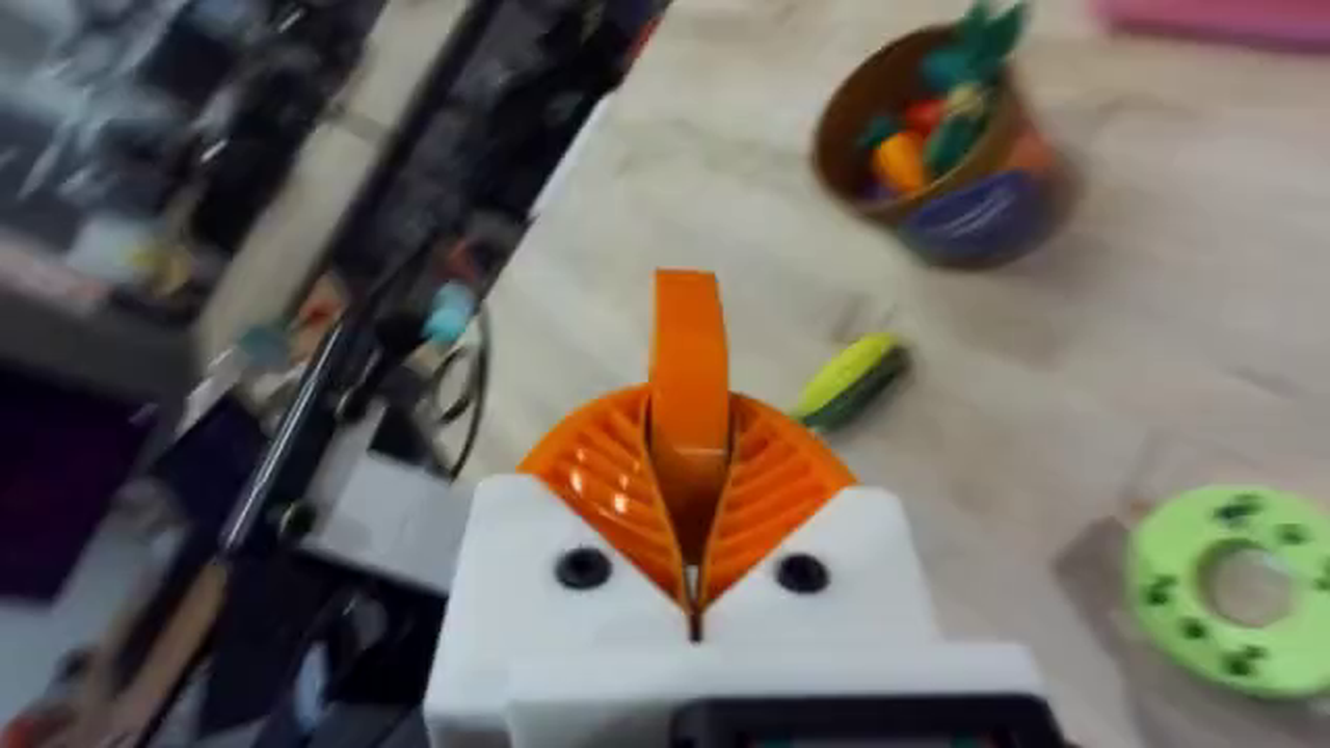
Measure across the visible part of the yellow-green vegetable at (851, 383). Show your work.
Real size ~ 4.1 cm
Opposite edges: (829, 359), (870, 404)
Apparent size = sqrt((870 - 829)**2 + (404 - 359)**2) = 61 px
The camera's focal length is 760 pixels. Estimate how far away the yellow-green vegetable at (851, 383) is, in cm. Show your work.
Depth = focal length * real size / apparent size = 760 * 4.1 / 61 = 51.1 cm
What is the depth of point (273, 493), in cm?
36.6
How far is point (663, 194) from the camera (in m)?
0.807
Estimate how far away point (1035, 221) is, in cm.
49.1
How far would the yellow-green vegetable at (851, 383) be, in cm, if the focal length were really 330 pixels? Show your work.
Depth = focal length * real size / apparent size = 330 * 4.1 / 61 = 22.2 cm
